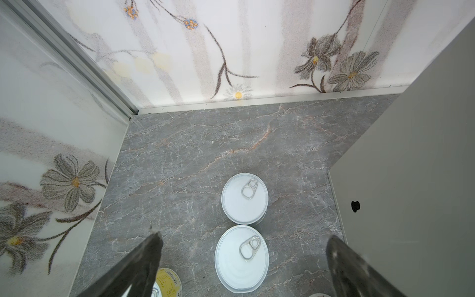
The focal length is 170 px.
### Is the white-lidded can seen at x=241, y=254 within a radius of 70 mm around the gripper fingertips?
No

